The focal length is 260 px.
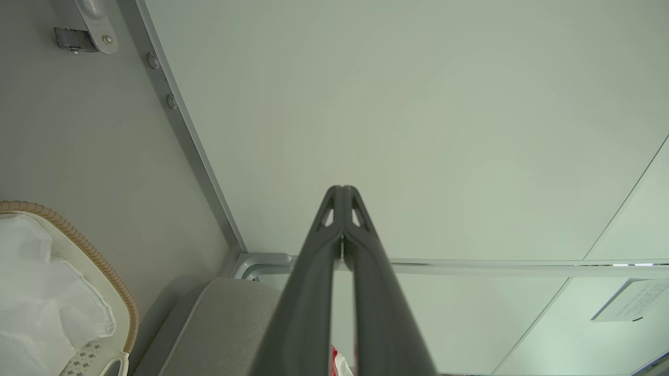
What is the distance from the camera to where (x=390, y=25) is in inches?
18.35

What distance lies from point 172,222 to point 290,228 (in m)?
0.328

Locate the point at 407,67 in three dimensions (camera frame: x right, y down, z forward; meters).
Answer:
(0.144, -0.223, 0.503)

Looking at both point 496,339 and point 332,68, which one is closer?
point 332,68

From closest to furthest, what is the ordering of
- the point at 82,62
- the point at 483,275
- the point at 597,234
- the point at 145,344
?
the point at 82,62, the point at 145,344, the point at 597,234, the point at 483,275

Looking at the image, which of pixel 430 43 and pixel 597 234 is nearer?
pixel 430 43

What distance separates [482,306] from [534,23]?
94.2 centimetres

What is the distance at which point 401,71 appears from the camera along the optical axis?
510 mm

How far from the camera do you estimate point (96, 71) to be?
1.519 ft

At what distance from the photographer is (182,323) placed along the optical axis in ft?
1.924

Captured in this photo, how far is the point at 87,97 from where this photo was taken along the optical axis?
44.5 centimetres

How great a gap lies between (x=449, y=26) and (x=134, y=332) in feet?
2.451

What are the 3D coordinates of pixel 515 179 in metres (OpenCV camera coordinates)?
(0.440, 0.002, 0.609)

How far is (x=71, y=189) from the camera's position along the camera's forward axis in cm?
41.7

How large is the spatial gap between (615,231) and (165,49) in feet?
4.043

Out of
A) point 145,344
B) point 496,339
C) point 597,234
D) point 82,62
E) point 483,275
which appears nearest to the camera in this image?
point 82,62

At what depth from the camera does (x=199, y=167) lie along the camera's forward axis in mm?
765

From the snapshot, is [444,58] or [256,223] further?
[256,223]

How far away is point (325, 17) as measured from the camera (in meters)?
0.473

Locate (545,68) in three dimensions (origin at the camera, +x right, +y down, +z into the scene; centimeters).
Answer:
(40.0, -20.9, 46.5)

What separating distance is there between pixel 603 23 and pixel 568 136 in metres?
0.219

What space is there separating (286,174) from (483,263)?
2.254 feet

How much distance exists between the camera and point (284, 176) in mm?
693
